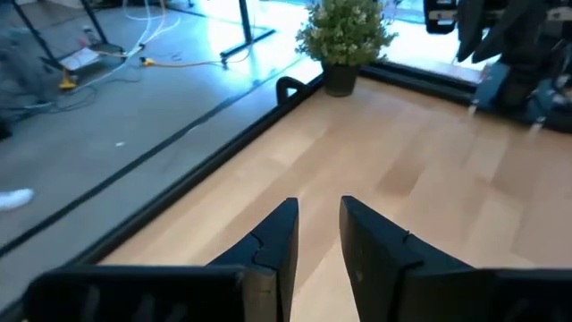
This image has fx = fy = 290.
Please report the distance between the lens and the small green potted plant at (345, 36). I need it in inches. Roughly 20.1 inches
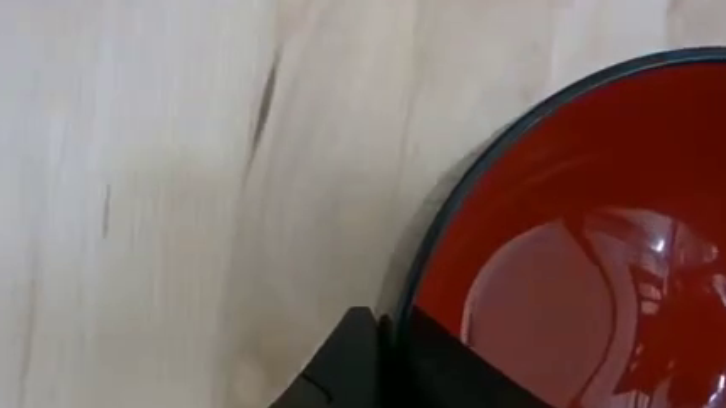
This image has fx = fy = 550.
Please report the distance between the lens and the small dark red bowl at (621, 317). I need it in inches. Roughly 5.4 inches
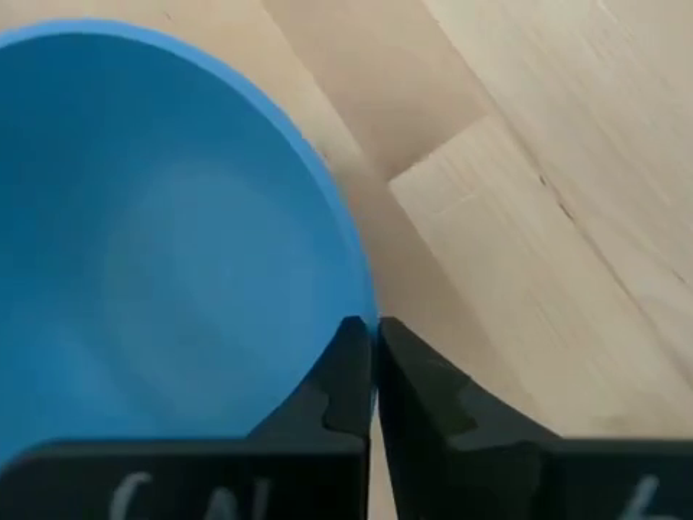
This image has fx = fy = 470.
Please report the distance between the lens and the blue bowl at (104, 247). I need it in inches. Roughly 5.7 inches
